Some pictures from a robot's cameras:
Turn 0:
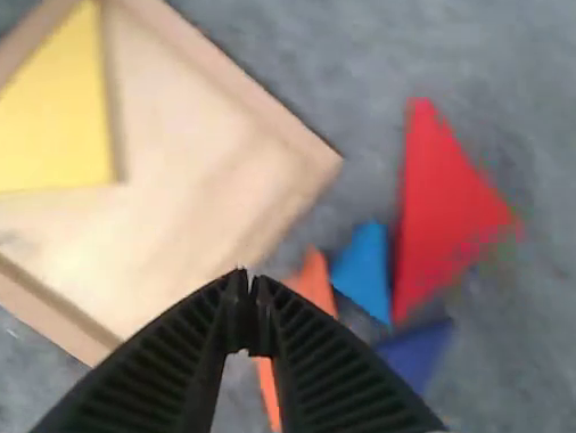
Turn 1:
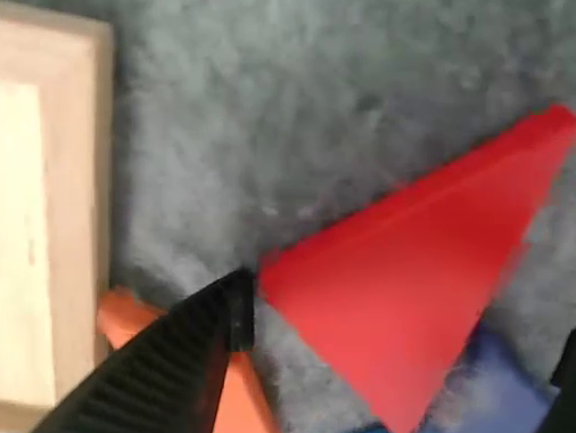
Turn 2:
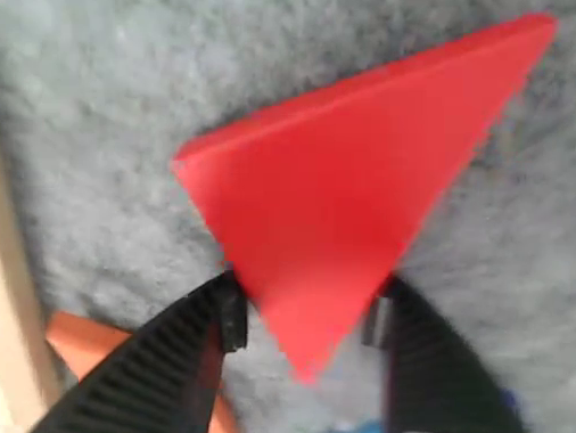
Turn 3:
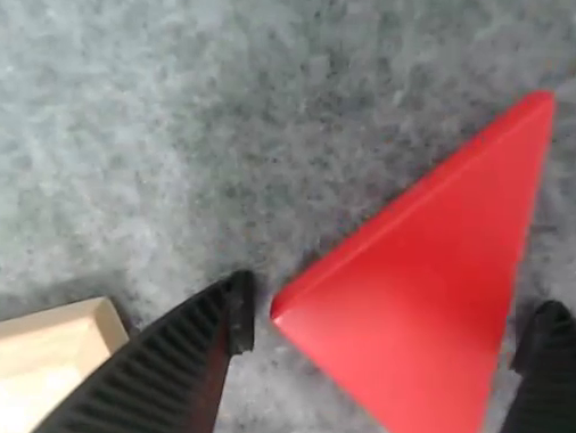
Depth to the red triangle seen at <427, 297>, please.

10.5 centimeters

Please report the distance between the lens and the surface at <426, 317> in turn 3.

10.6 centimeters

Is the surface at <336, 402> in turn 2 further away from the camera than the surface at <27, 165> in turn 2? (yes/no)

Yes

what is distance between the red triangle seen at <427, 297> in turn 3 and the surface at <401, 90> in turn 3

4.2 centimeters

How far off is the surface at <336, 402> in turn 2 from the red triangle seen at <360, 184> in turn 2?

7.6 centimeters

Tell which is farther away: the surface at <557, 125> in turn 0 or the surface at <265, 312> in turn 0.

The surface at <557, 125> in turn 0

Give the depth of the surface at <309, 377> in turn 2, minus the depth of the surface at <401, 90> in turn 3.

3.0 centimeters

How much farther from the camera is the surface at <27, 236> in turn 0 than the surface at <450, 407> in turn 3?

7.8 centimeters

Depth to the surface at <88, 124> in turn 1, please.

8.9 centimeters

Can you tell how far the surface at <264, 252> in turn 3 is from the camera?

11.4 centimeters

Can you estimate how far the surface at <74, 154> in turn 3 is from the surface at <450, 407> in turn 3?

9.8 centimeters

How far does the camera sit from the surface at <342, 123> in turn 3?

10.2 centimeters

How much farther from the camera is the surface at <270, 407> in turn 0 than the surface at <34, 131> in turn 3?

10.5 centimeters

